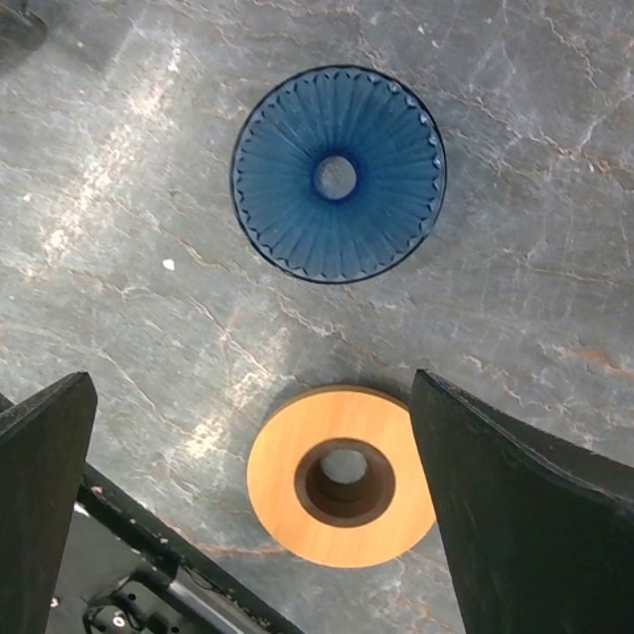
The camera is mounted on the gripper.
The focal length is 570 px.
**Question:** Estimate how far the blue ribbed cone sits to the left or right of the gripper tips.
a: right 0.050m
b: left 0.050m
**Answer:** a

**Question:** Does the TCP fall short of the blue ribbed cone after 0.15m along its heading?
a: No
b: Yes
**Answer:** b

